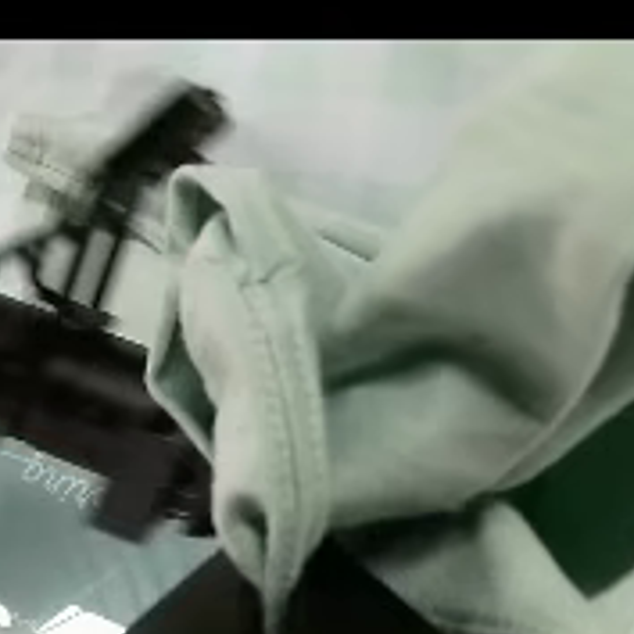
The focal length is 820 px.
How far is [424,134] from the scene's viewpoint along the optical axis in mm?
427

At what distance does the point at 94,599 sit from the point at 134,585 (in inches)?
1.39

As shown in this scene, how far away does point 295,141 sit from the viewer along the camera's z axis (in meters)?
0.462

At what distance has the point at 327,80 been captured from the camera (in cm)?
45.4

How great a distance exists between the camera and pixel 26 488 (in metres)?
0.546

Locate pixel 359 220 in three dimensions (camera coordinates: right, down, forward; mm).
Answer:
(22, -51, 442)

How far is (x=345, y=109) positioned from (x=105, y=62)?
174 mm

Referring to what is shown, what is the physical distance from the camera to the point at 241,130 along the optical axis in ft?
1.570

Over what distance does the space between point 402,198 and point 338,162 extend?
43 millimetres

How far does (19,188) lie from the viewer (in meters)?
0.559

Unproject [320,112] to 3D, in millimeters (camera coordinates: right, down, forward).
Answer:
(2, -110, 455)

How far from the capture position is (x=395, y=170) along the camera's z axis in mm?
433

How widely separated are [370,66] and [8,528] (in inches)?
15.17

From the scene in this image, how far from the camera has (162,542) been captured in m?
0.494

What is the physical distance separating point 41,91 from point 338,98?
221 millimetres

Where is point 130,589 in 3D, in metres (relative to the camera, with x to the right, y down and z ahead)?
(-0.118, 0.173, 0.505)

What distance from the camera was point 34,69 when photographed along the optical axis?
1.816ft

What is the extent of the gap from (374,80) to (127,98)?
167mm
